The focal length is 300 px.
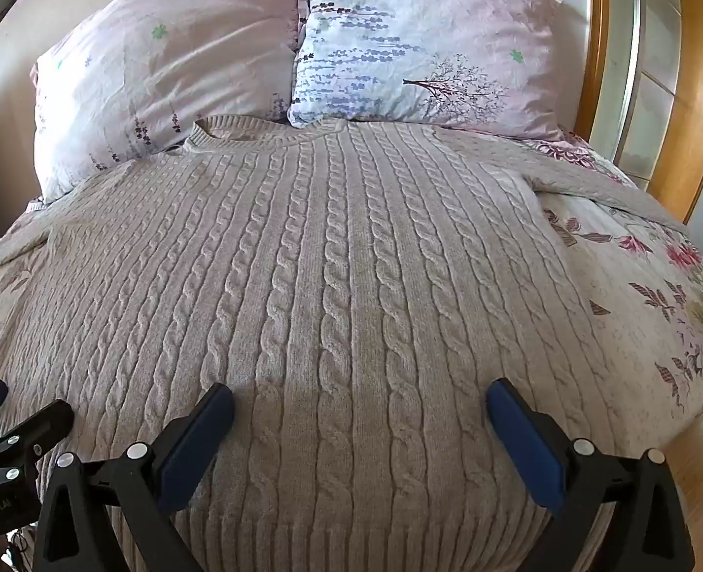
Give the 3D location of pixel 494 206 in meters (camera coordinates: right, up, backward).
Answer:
(0.102, 0.058, -0.196)

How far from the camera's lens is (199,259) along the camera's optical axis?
16.9 cm

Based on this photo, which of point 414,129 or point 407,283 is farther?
point 414,129

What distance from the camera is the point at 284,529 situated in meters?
0.073

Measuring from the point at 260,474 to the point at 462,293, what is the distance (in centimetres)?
11.8

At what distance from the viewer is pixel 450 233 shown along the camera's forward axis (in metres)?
0.175

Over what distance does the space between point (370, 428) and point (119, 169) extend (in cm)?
46.3

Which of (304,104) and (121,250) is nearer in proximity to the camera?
(121,250)

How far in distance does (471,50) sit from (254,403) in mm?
444

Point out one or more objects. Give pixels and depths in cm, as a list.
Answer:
- pillows [164, 76]: 27.6 cm

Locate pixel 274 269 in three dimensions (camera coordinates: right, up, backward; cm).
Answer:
(-4.1, 0.9, -15.8)

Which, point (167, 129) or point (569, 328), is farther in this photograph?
point (167, 129)

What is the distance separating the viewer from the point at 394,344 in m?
0.121

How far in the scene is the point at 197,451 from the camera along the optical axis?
0.072 m

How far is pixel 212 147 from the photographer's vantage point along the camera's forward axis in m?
0.325

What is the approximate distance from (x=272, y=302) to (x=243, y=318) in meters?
0.016

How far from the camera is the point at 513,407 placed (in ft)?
0.272

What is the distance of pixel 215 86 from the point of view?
0.314 meters
